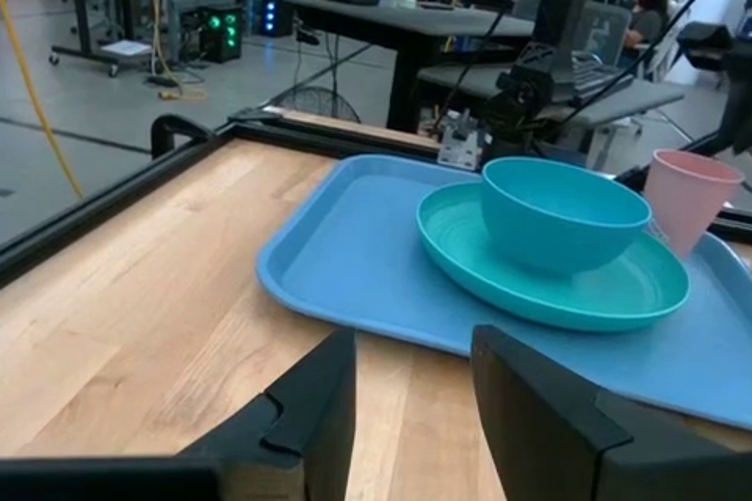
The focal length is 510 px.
**vertical distance from gripper axis to the tray at (x=726, y=364) (end-effector frame) (centimetres)? Use a full sentence.**
The up/down offset of the tray at (x=726, y=364) from the tool axis, in the tool frame, is 16.5 cm down.

**What is the current distance between the fingertips and the bowl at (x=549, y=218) (centimetres)? Use a full sentence.**
Measured at the fingertips, my distance to the bowl is 33.5 cm.

**Determine the left-right offset of the plate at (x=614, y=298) from the fingertips. In centimetres, please. Use a full sentence.**
The TCP must translate sideways to align with the plate, by 21.7 cm to the right.

**What's the forward offset of the tray at (x=726, y=364) from the fingertips along the tool axis (centimetres)? Use a full sentence.**
The along-axis distance from the fingertips to the tray at (x=726, y=364) works out to 25.5 cm.

**left or right for the tray at (x=726, y=364)
Use a full sentence.**
With respect to the fingers, the tray at (x=726, y=364) is located on the right.

**How deep is the plate relative to the fingertips, in the gripper's pointing direction (centimetres)? Use a full sentence.**
The gripper's remaining advance to be level with the plate is 32.1 cm.

